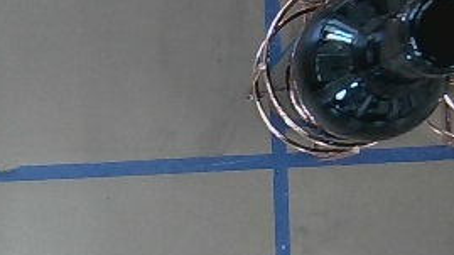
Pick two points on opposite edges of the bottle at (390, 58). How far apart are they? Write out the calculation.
Physical span ≈ 6.5 cm
Endpoints: (322, 9), (441, 95)
Span in the image = sqrt((441 - 322)^2 + (95 - 9)^2) = 147 px
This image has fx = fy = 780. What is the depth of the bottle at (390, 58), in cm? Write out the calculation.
Depth = focal length * physical span / span in the image = 780 * 6.5 / 147 = 34.5 cm
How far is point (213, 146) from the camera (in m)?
0.52
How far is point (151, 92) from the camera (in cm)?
51.5
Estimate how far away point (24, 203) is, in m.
0.52
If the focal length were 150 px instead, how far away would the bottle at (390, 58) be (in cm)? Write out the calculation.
Depth = focal length * physical span / span in the image = 150 * 6.5 / 147 = 6.6 cm
